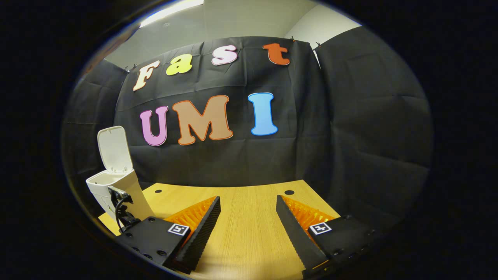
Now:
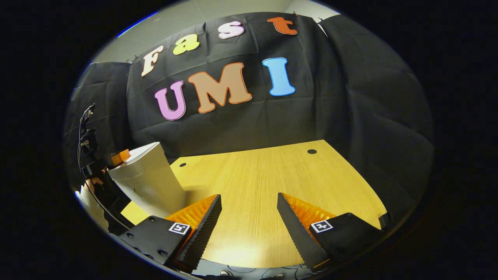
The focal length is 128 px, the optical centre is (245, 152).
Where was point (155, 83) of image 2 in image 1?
[142, 102]
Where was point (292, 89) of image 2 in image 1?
[274, 129]
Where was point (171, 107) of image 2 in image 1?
[153, 131]
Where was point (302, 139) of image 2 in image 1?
[280, 179]
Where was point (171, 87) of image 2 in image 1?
[156, 111]
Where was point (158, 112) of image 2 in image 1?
[141, 134]
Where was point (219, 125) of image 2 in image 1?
[197, 160]
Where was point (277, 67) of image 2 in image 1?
[262, 103]
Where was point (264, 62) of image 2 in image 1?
[250, 97]
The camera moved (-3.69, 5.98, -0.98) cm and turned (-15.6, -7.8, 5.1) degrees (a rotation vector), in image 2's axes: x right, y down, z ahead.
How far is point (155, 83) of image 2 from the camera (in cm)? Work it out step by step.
Match in image 1: (142, 102)
Lens distortion: too large to triangulate
Estimated depth ≈ 67.0 cm
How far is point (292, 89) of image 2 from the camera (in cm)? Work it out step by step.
Match in image 1: (274, 129)
Lens distortion: too large to triangulate
Estimated depth ≈ 67.0 cm
